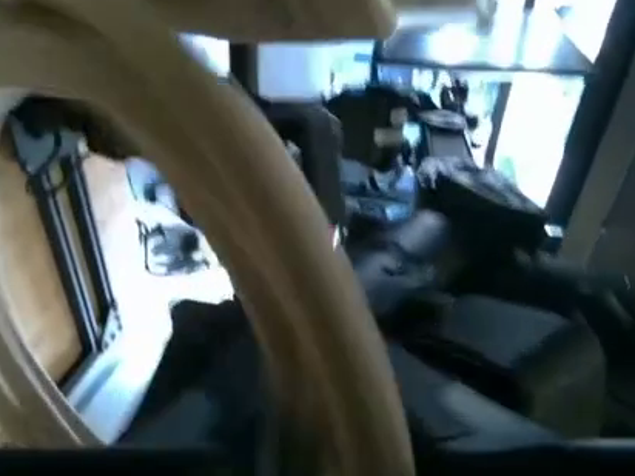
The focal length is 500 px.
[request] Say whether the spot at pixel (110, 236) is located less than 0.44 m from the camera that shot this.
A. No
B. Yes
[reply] A. No
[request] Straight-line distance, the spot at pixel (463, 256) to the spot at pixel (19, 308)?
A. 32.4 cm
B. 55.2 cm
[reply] B. 55.2 cm
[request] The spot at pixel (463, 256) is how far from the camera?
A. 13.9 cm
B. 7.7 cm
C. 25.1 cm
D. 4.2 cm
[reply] C. 25.1 cm
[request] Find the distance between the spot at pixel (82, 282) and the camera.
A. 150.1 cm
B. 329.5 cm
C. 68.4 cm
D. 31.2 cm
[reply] C. 68.4 cm
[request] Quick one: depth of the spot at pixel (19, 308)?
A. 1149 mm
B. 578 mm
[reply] B. 578 mm
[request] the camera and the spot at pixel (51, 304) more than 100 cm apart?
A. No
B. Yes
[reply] A. No
